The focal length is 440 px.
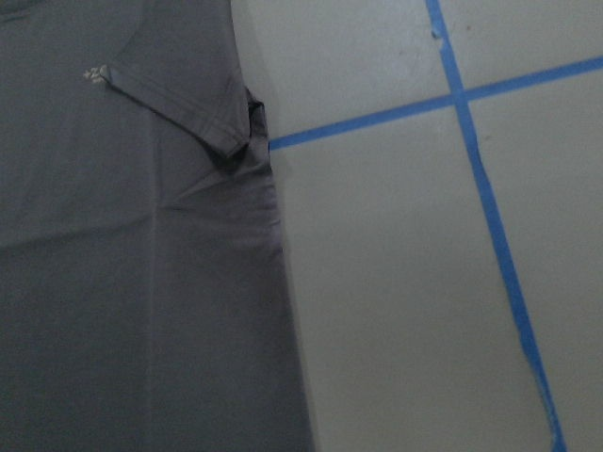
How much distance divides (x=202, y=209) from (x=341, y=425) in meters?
0.199

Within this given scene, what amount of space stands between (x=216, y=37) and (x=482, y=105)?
0.241 metres

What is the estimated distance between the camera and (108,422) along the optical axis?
34.2 centimetres

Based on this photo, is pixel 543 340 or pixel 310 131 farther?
pixel 310 131

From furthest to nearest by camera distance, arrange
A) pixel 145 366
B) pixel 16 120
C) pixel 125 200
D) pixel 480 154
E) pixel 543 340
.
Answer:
1. pixel 16 120
2. pixel 125 200
3. pixel 145 366
4. pixel 480 154
5. pixel 543 340

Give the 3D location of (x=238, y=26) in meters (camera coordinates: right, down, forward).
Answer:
(-0.058, -0.180, 0.396)

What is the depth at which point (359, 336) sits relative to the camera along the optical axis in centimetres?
31.7

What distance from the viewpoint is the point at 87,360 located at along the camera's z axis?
1.173 ft

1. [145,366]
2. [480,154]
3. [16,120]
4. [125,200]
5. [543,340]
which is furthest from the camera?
[16,120]

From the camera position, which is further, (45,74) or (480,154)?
(45,74)

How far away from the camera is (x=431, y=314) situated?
30.9 centimetres

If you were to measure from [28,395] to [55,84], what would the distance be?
291mm

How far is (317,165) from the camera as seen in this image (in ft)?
1.154

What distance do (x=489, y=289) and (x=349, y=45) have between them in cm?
22.6

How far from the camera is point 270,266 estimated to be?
341 millimetres

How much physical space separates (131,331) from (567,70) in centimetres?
39.4

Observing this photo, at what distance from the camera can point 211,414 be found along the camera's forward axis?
326mm

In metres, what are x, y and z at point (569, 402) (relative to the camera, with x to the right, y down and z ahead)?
(0.172, 0.115, 0.279)

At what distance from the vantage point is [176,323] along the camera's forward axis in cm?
34.7

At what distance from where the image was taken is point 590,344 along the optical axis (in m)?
0.284

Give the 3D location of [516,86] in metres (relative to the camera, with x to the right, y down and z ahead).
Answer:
(0.162, -0.105, 0.329)

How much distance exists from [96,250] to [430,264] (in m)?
0.278

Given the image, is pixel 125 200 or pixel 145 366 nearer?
pixel 145 366
